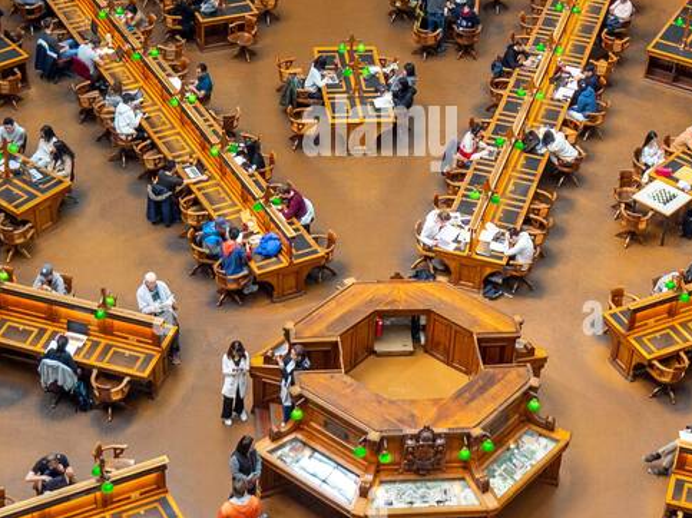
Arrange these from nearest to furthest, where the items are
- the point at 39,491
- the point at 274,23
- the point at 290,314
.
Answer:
the point at 39,491, the point at 290,314, the point at 274,23

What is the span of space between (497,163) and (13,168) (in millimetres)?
6970

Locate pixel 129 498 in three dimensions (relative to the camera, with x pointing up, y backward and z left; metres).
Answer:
(-2.64, -16.80, 2.38)

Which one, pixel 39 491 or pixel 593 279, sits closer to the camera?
pixel 39 491

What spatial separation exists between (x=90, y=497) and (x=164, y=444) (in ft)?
6.09

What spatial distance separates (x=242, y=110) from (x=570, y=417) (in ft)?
27.1

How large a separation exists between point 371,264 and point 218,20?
20.6ft

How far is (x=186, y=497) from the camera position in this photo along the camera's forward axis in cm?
1765

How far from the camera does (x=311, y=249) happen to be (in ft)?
67.4

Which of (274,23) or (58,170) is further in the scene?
(274,23)

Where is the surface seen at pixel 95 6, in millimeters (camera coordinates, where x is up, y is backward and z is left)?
(4285, -25499, 4245)

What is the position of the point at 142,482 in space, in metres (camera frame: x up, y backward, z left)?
(-2.46, -16.77, 2.24)

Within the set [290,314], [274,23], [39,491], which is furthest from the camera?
[274,23]

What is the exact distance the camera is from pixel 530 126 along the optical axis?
2311 centimetres

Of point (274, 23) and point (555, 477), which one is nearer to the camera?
point (555, 477)

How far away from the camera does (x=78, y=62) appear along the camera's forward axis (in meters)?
24.5

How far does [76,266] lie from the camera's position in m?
21.0

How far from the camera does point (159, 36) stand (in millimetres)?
26196

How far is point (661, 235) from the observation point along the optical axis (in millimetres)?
21999

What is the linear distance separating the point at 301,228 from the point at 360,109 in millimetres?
3300

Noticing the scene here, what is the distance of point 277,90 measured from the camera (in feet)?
81.8

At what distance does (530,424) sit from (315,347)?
2.80 meters

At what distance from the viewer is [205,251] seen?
20.5m
